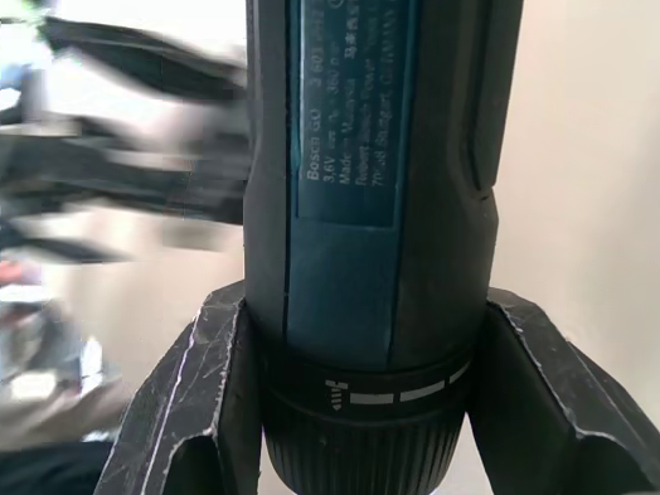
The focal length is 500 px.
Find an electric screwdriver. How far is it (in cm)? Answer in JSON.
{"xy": [383, 38], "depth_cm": 5.4}
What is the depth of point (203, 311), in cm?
7.6
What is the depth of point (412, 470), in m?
0.08
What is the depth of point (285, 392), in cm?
7.5
